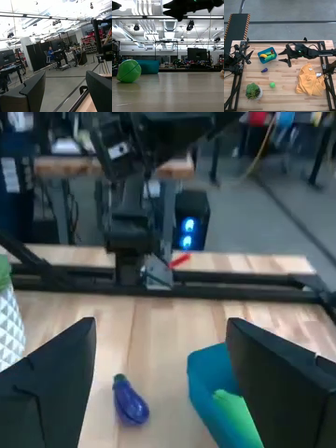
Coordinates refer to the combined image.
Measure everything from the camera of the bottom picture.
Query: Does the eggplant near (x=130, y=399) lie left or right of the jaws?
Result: Left
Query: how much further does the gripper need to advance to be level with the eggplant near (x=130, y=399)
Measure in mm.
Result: Around 195 mm
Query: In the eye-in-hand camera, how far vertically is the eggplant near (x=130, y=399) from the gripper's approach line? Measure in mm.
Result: 206 mm down
